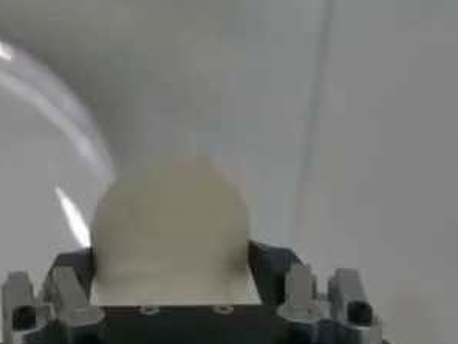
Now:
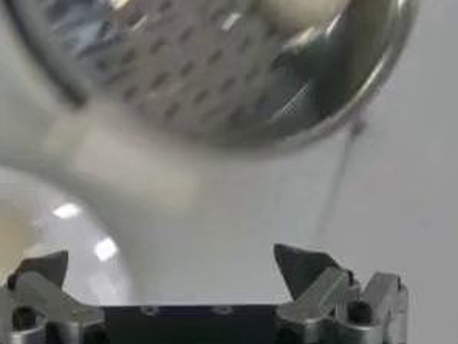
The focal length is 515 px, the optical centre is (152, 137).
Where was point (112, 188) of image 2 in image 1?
[55, 29]
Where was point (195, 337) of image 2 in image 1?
on the gripper
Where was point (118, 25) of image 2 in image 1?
out of view
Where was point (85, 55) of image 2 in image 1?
out of view
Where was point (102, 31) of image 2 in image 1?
out of view
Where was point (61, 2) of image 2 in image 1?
out of view
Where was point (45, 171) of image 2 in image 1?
out of view
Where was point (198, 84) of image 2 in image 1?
out of view
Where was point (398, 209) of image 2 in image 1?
out of view
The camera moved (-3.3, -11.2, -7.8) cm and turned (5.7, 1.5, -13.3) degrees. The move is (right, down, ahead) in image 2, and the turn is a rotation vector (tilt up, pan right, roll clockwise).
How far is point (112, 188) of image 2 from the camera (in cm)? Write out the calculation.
In image 1: (55, 29)
Lens distortion: small
Corrected for the turn = (55, 29) rotated by (-5.7, -1.5, 13.3) degrees = (64, 60)
Disparity in y = 60 - 188 = -128 px
Pixels from centre = 60 - 137 = -77 px
Depth = (focal length · move down - pixels from centre · move ahead) / disparity = (515 · (-11.2) - (-77) · (-7.8)) / (-128) = (-5768 - 600.6) / (-128) = -6368.6 / (-128) = 49.8 cm
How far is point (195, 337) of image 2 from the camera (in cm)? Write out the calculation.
In image 1: it moves with the camera, so can't triangulate
Depth ≈ 15.2 cm
